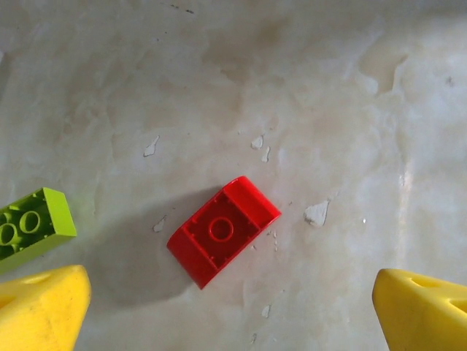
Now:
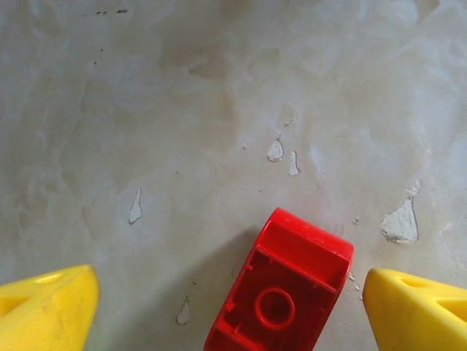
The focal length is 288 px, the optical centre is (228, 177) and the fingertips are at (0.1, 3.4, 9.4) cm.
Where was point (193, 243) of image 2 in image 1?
[182, 182]
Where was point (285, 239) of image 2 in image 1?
[242, 192]
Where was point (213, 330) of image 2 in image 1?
[179, 229]
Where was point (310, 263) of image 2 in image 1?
[251, 210]
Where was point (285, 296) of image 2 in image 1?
[229, 225]
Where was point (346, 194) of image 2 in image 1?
[291, 185]
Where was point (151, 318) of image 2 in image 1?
[136, 222]
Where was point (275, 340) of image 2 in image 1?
[213, 248]
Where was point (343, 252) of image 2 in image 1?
[273, 212]
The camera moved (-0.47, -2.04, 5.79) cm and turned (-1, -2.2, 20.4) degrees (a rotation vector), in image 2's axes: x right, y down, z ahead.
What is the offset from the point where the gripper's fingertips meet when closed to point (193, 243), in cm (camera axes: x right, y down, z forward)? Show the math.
Same point in image 1: (182, 182)
Lens distortion: small
Corrected for the turn = (182, 182) rotated by (1, 2.2, -20.4) degrees = (197, 191)
Disparity in y = 191 − 243 = -52 px
Pixels from centre = 191 − 177 = 14 px
Depth = (focal length × move down − pixels from centre × move ahead) ÷ disparity = (288 × (-2.04) − 14 × 5.79) ÷ (-52) = (-587.52 − 81.06) ÷ (-52) = -668.58 ÷ (-52) = 12.9 cm
Right of the camera = (x − centre x) × depth ÷ focal length = (193 − 228) × 12.9 ÷ 288 = -1.6 cm
Down from the camera = (y − centre y) × depth ÷ focal length = (243 − 177) × 12.9 ÷ 288 = 3.0 cm
From the fingertips = (right, down, depth) − fingertips = (-1.6, 3.0, 12.9) − (0.1, 3.4, 9.4) = (-1.7, -0.4, 3.5) cm
Would the fingertips close on that exact spot? no
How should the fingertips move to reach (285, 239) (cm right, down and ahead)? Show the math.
Same point in image 1: (242, 192)
Lens distortion: small
Corrected for the turn = (242, 192) rotated by (1, 2.2, -20.4) degrees = (256, 179)
Disparity in y = 179 − 239 = -60 px
Pixels from centre = 179 − 177 = 2 px
Depth = (focal length × move down − pixels from centre × move ahead) ÷ disparity = (288 × (-2.04) − 2 × 5.79) ÷ (-60) = (-587.52 − 11.58) ÷ (-60) = -599.1 ÷ (-60) = 10.0 cm
Right of the camera = (x − centre x) × depth ÷ focal length = (285 − 228) × 10.0 ÷ 288 = 2.0 cm
Down from the camera = (y − centre y) × depth ÷ focal length = (239 − 177) × 10.0 ÷ 288 = 2.2 cm
From the fingertips = (right, down, depth) − fingertips = (2.0, 2.2, 10.0) − (0.1, 3.4, 9.4) = (1.9, -1.2, 0.6) cm
Would the fingertips close on that exact spot? maybe
